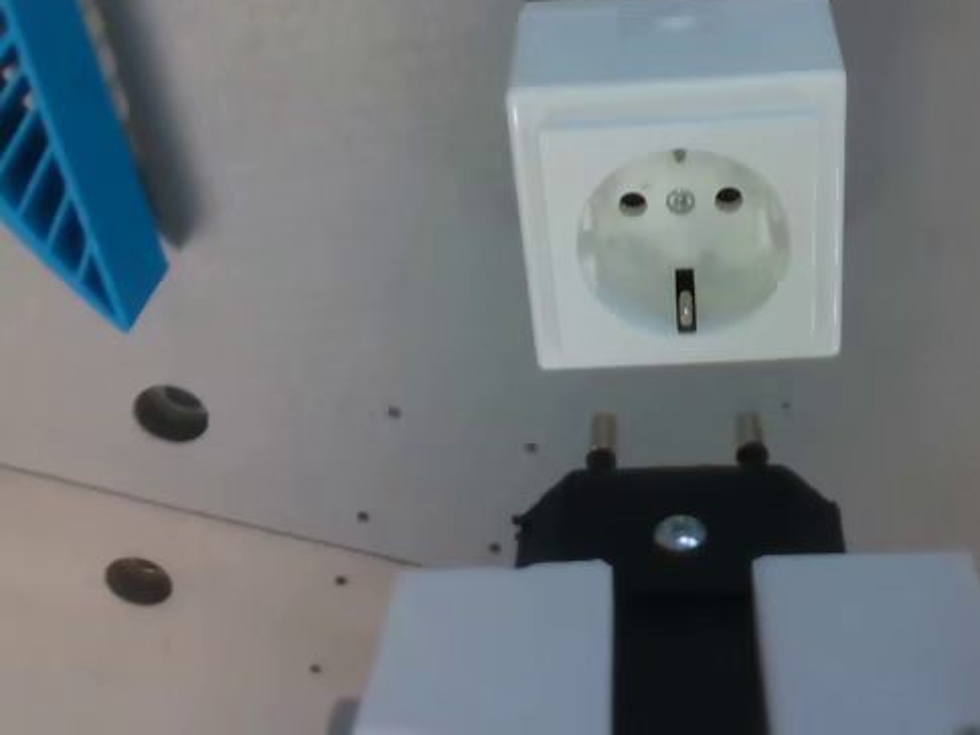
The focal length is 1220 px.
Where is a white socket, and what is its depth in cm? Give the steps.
Position in the image: (677, 122)
Opposite edges: (516, 186), (844, 171)
Apparent size = √((844 − 516)² + (186 − 171)²) = 328 px
True size ≈ 5.9 cm
Depth = focal length × true size ÷ apparent size = 1220 × 5.9 ÷ 328 = 21.9 cm
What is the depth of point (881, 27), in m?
0.257
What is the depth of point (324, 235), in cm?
28.3
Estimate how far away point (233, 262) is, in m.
0.288
